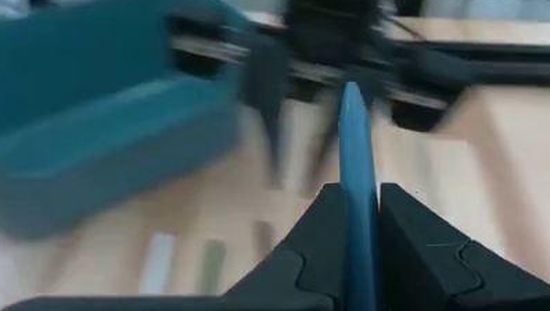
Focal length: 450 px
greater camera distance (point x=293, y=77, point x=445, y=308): point x=293, y=77
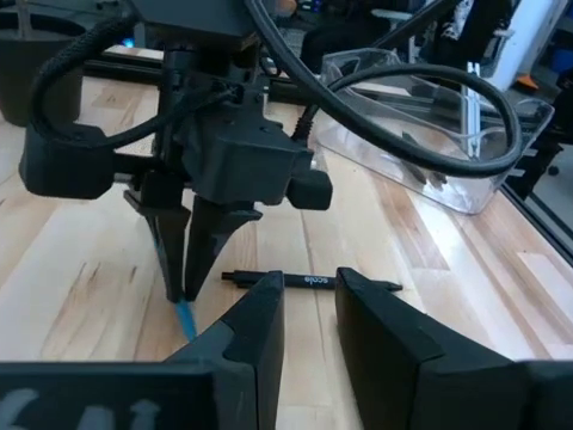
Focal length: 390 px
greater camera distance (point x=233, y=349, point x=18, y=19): point x=18, y=19
